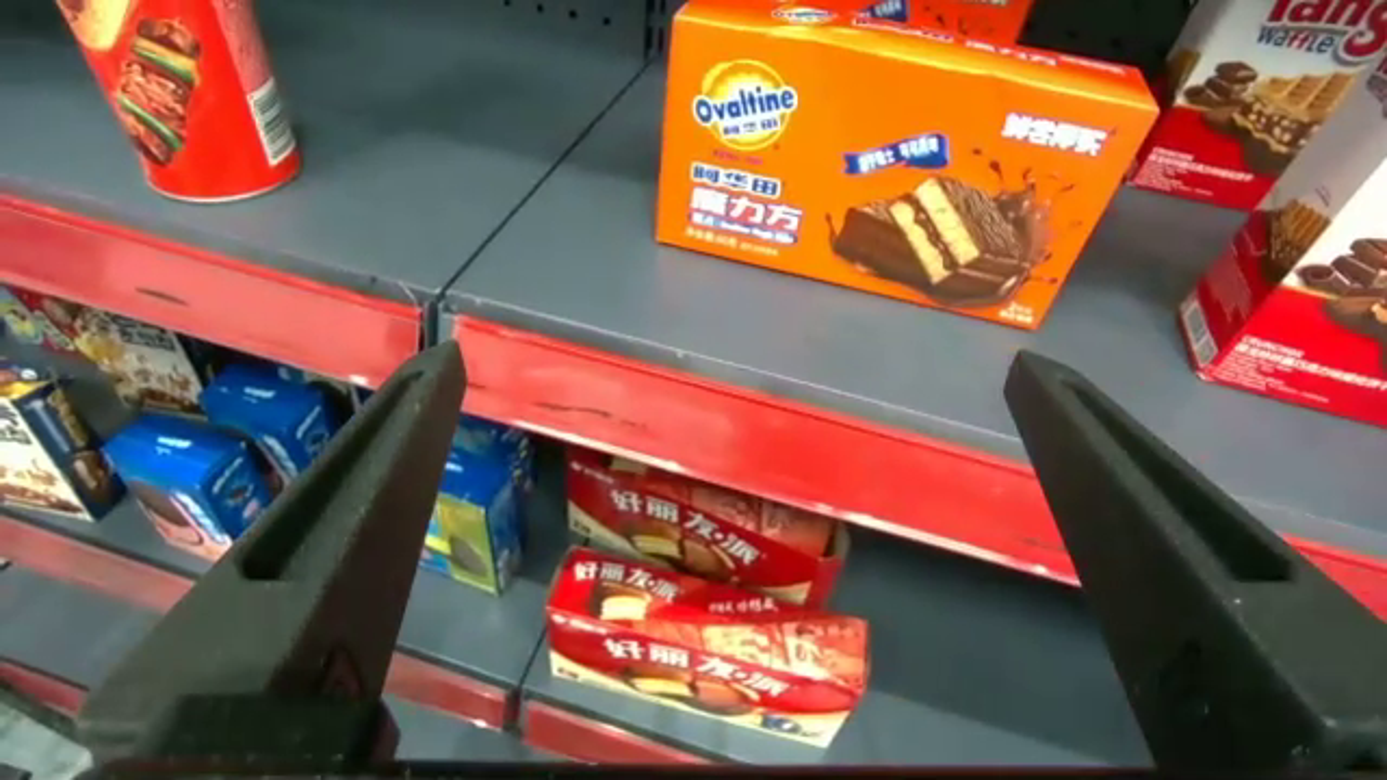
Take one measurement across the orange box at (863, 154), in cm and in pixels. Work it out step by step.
Real size ≈ 17.7 cm
Edges: (666, 115), (1106, 203)
Size in the image = √((1106 − 666)² + (203 − 115)²) = 449 px
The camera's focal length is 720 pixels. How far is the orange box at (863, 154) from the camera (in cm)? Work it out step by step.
Depth = focal length × real size ÷ size in the image = 720 × 17.7 ÷ 449 = 28.4 cm
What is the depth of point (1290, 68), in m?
0.386
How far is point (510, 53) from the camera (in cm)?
48.8
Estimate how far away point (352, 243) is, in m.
0.318
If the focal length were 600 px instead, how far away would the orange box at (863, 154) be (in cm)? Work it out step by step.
Depth = focal length × real size ÷ size in the image = 600 × 17.7 ÷ 449 = 23.7 cm
